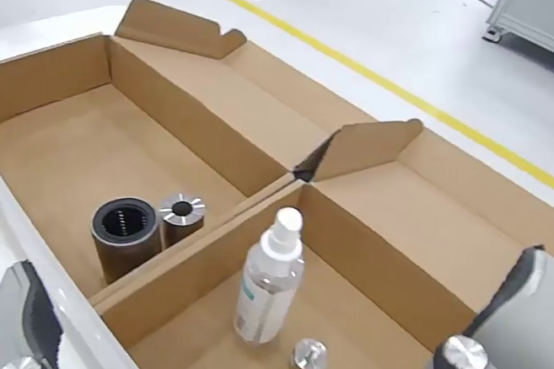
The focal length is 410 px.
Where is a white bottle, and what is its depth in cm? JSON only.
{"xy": [271, 278], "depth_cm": 25.9}
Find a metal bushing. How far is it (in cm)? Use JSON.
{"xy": [126, 234], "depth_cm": 32.6}
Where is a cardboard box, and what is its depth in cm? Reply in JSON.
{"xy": [414, 232], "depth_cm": 36.1}
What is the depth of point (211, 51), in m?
0.613
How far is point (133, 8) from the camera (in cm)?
48.9
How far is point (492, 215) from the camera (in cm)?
46.0
